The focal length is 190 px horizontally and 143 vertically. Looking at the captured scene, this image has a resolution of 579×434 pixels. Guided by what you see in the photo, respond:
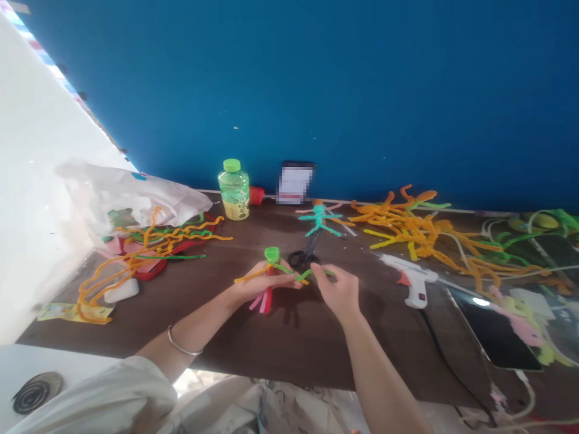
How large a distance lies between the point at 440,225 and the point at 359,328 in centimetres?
42.0

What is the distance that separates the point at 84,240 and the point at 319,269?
48.3 centimetres

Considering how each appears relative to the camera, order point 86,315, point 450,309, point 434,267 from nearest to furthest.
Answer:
point 86,315 → point 450,309 → point 434,267

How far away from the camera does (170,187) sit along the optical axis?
0.395 m

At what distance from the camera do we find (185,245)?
15.89 inches

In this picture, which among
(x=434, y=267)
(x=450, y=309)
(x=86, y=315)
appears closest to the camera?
(x=86, y=315)

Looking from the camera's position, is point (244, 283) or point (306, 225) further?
point (306, 225)

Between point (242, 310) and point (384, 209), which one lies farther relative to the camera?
point (384, 209)

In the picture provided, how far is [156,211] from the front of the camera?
0.392m

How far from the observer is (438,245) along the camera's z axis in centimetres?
54.9

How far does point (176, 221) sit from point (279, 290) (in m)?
0.310

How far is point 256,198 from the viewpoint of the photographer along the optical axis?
1.629 feet

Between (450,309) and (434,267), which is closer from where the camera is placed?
(450,309)

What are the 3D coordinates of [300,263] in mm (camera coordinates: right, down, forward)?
(21, 133, 435)

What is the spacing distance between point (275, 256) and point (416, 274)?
11.69 inches

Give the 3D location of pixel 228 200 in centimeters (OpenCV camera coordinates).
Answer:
(-13.3, -4.8, 39.7)

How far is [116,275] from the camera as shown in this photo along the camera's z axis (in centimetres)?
32.6

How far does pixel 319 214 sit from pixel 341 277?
0.237 m

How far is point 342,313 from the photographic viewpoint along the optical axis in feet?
1.050

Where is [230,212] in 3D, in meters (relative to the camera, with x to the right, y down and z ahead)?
(-0.145, -0.017, 0.449)

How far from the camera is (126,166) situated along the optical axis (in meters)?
0.428

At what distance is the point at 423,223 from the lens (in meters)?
0.531

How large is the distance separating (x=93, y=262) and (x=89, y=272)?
1.14 inches
